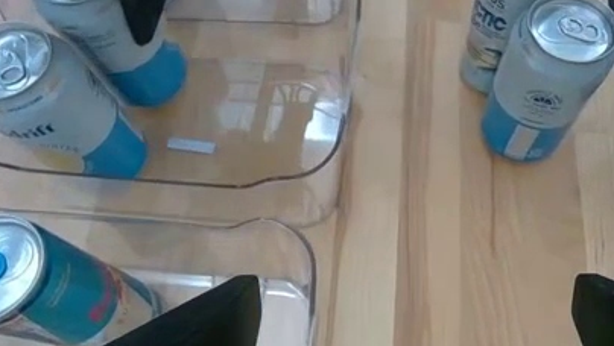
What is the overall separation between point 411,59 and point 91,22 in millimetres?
242

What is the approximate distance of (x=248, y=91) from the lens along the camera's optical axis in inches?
17.12

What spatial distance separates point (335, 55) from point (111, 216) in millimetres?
225

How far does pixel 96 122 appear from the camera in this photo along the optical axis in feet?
1.13

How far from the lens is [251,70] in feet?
1.46

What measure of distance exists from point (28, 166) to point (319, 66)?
0.817 feet

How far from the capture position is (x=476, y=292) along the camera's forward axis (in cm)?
33.5

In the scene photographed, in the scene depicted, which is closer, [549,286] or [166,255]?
[549,286]

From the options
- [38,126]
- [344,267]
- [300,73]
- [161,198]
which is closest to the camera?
[38,126]

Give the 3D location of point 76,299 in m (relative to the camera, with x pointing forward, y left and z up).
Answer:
(0.261, 0.115, -0.065)

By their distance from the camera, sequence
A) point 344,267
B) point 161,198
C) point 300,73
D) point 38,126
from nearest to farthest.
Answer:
1. point 38,126
2. point 344,267
3. point 161,198
4. point 300,73

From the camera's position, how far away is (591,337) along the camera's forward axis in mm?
92

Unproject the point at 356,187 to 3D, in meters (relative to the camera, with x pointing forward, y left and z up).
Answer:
(0.383, -0.039, -0.012)

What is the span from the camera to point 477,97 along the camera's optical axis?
40.5cm

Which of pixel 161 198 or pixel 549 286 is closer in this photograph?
pixel 549 286

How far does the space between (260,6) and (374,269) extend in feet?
0.88

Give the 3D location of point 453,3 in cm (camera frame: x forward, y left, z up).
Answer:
(45.0, -13.5, 15.5)

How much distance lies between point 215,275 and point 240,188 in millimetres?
70

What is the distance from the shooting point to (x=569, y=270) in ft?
1.09

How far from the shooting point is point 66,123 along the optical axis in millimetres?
328

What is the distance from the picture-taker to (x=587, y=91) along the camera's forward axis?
28.7cm

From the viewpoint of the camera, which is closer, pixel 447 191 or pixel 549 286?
pixel 549 286

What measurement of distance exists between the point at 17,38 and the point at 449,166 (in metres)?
0.29
